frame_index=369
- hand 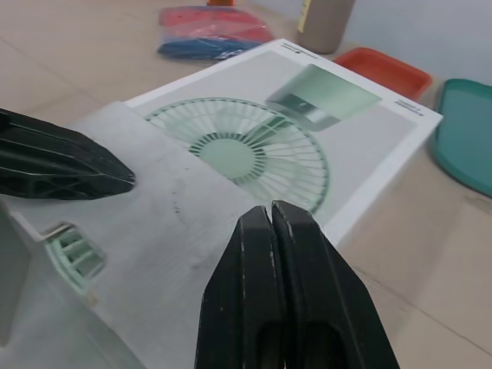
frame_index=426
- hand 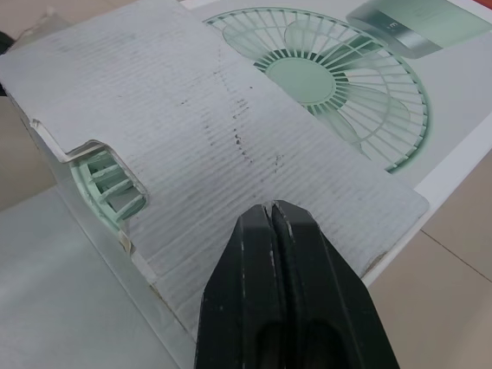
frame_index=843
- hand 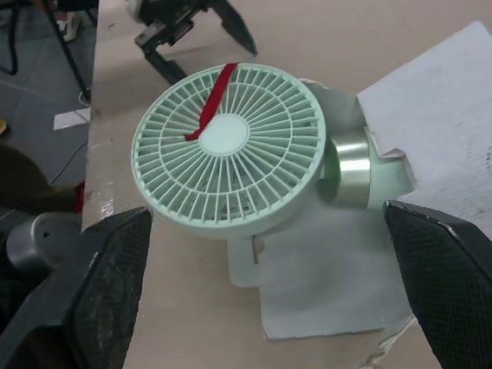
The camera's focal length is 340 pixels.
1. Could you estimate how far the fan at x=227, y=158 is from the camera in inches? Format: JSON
{"result_in": 9.2}
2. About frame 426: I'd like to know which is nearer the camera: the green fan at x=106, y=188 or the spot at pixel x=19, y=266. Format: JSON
{"result": "green fan at x=106, y=188"}
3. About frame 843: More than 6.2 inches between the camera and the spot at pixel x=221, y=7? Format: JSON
{"result": true}
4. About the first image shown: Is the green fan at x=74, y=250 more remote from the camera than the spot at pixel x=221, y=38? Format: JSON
{"result": false}
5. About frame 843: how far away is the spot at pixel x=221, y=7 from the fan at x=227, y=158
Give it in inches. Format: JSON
{"result_in": 6.6}
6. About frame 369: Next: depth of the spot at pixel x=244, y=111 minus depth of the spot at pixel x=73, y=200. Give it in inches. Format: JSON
{"result_in": 2.4}
